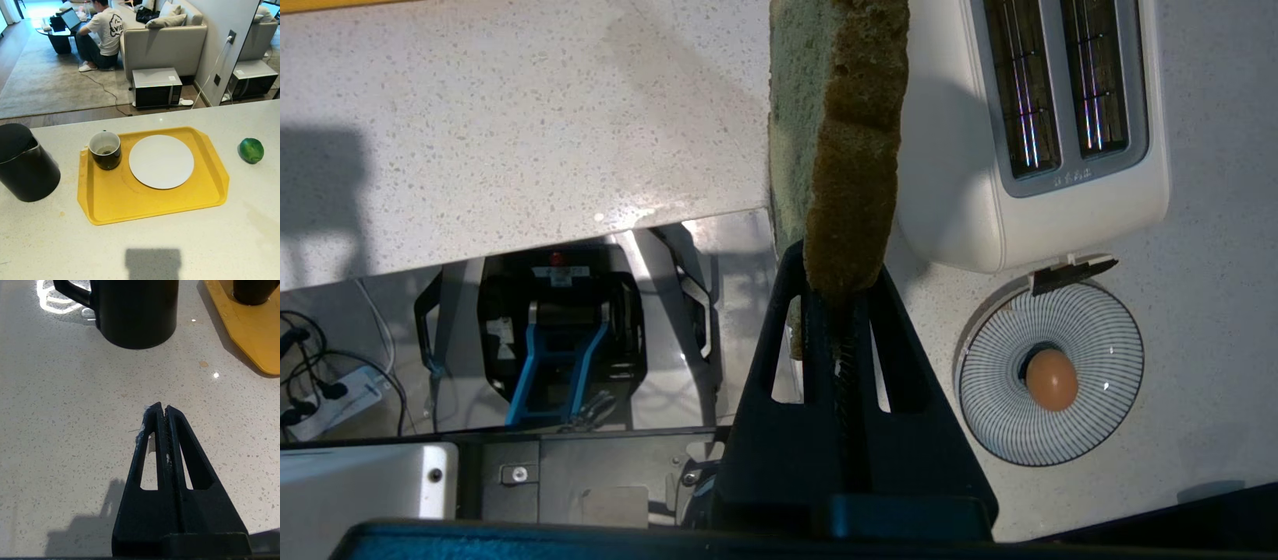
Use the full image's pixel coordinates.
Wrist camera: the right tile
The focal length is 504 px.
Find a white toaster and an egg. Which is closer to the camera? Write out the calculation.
White toaster: at (1061, 116), depth: about 27.2 cm
Egg: at (1051, 379), depth: about 46.6 cm
Comparison: 27.2 < 46.6
Closer to the camera: white toaster
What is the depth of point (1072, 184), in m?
0.278
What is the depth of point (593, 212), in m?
0.412
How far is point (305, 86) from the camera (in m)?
0.369
